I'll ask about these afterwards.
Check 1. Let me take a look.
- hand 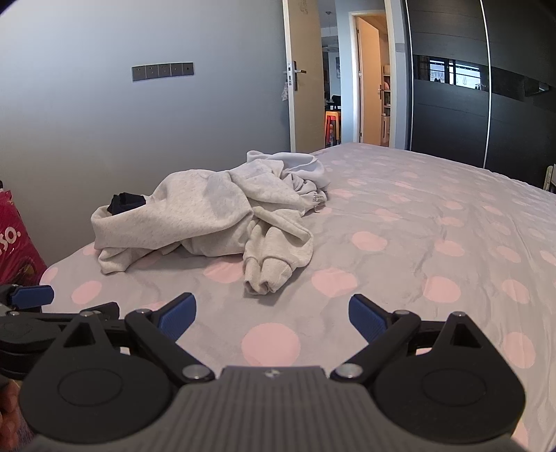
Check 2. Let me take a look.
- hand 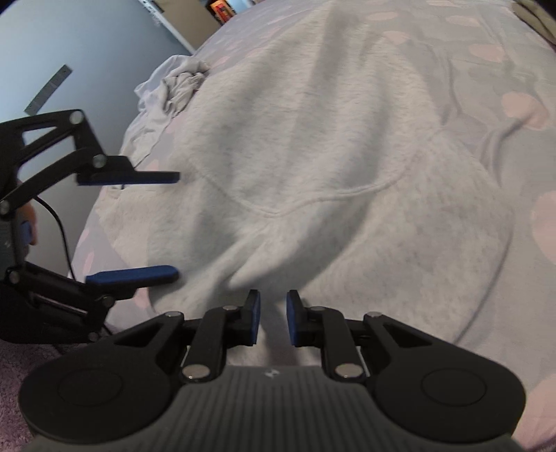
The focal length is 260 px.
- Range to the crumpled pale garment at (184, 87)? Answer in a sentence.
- Along the camera's viewing axis, the crumpled pale garment at (184, 87) is 0.554 m out.
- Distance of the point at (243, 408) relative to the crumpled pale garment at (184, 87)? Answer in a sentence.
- The estimated distance from the point at (243, 408) to the crumpled pale garment at (184, 87) is 0.695 m.
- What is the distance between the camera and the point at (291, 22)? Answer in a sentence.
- From the look of it, the point at (291, 22) is 0.544 m from the camera.
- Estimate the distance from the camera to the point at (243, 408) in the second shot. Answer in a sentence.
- The distance between the lens and the point at (243, 408) in the second shot is 0.046 m.
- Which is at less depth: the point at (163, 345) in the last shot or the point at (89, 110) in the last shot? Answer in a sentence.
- Measured from the camera, the closer of the point at (163, 345) in the last shot and the point at (89, 110) in the last shot is the point at (163, 345) in the last shot.
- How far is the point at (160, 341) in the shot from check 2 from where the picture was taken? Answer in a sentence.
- The range from the camera to the point at (160, 341) in the shot from check 2 is 0.069 m.
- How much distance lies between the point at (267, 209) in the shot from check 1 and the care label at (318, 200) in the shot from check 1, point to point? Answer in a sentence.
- Measured point to point, the point at (267, 209) in the shot from check 1 and the care label at (318, 200) in the shot from check 1 are 0.163 m apart.
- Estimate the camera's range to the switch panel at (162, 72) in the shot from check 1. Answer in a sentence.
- Looking through the camera, the switch panel at (162, 72) in the shot from check 1 is about 1.173 m away.
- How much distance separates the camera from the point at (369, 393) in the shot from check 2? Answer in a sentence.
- The z-distance from the camera to the point at (369, 393) in the shot from check 2 is 0.051 m.
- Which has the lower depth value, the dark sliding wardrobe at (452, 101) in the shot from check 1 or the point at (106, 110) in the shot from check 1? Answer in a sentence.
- When the dark sliding wardrobe at (452, 101) in the shot from check 1 and the point at (106, 110) in the shot from check 1 are compared by distance to the camera, the closer is the point at (106, 110) in the shot from check 1.
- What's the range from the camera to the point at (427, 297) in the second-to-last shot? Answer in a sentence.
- The camera is separated from the point at (427, 297) in the second-to-last shot by 0.344 m.
